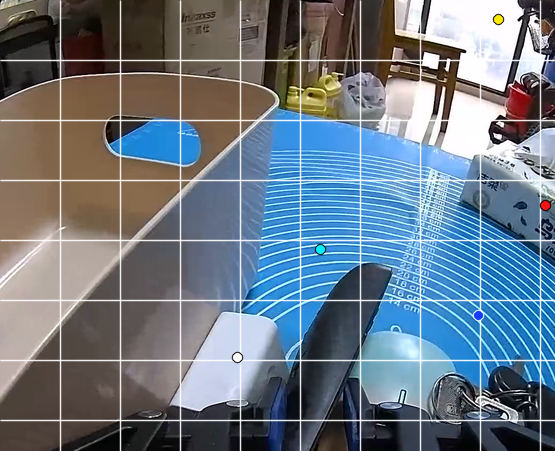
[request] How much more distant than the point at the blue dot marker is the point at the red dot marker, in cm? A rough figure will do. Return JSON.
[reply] {"answer_cm": 5}
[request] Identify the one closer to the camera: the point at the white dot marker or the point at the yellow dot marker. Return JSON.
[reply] {"answer": "point at the white dot marker"}
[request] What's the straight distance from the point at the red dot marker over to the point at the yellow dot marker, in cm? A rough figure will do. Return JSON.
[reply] {"answer_cm": 289}
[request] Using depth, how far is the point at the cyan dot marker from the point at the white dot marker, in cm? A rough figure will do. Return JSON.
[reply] {"answer_cm": 15}
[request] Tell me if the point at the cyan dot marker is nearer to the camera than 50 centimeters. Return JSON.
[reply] {"answer": true}
